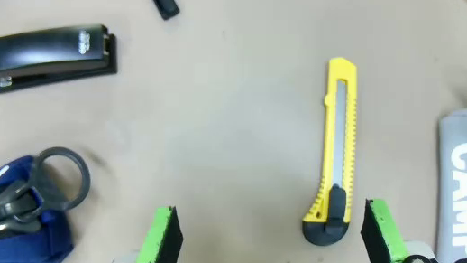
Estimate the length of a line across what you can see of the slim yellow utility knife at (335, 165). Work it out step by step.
Actual size ≈ 14.7 cm
Edges: (322, 246), (352, 63)
Size in the image = √((352 − 322)² + (246 − 63)²) = 185 px
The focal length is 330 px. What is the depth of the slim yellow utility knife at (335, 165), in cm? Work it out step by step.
Distance from the camera = focal length × actual size / size in the image = 330 × 14.7 / 185 = 26.2 cm
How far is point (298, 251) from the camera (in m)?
0.245
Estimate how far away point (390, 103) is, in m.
0.267
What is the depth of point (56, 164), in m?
0.228
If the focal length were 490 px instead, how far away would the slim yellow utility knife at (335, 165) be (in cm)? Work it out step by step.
Distance from the camera = focal length × actual size / size in the image = 490 × 14.7 / 185 = 38.9 cm
